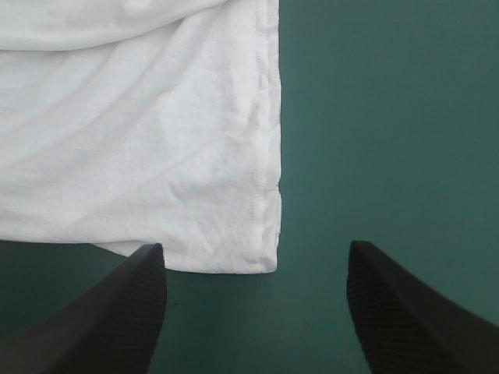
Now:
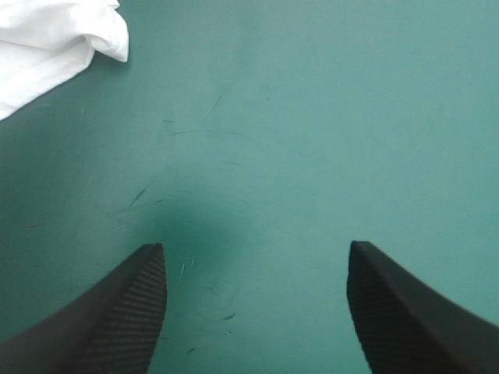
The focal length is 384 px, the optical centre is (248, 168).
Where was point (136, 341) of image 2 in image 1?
on the gripper
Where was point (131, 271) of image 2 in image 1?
on the gripper
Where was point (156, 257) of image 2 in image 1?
on the gripper
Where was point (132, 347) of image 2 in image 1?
on the gripper
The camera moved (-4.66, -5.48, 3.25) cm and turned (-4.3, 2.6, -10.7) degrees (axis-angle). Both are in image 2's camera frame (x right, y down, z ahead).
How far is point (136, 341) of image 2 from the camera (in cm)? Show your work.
Same point in image 1: it moves with the camera, so can't triangulate
Depth by eye ≈ 9.7 cm
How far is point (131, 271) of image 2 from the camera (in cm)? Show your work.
Same point in image 1: it moves with the camera, so can't triangulate
Depth by eye ≈ 9.9 cm
